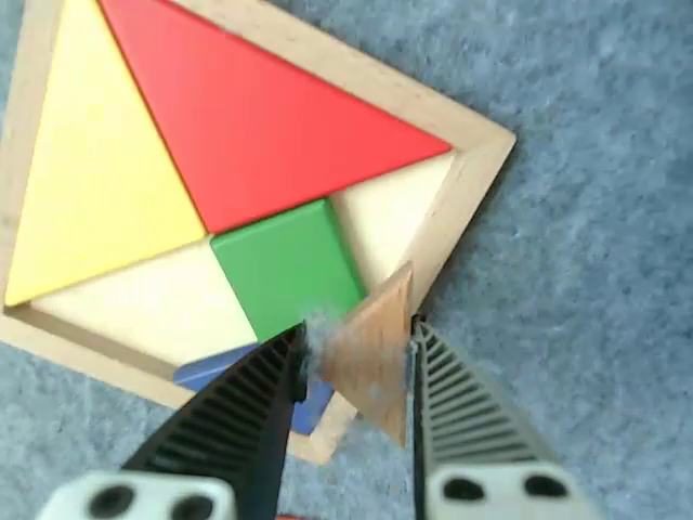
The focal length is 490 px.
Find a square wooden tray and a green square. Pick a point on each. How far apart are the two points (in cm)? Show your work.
Square wooden tray: at (476, 151), depth ~ 12.4 cm
Green square: at (287, 267), depth ~ 13.9 cm
Gap across the image ~ 5.8 cm
Depth gap = 13.9 - 12.4 = 1.5 cm
Distance = sqrt(gap across the image**2 + depth gap**2) = sqrt(5.8**2 + 1.5**2) = 6.0 cm
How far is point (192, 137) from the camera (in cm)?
12.6
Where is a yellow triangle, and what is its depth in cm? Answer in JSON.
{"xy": [97, 174], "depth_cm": 13.2}
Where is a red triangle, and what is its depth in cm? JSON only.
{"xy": [260, 118], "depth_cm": 12.3}
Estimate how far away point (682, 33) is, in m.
0.119
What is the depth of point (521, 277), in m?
0.146
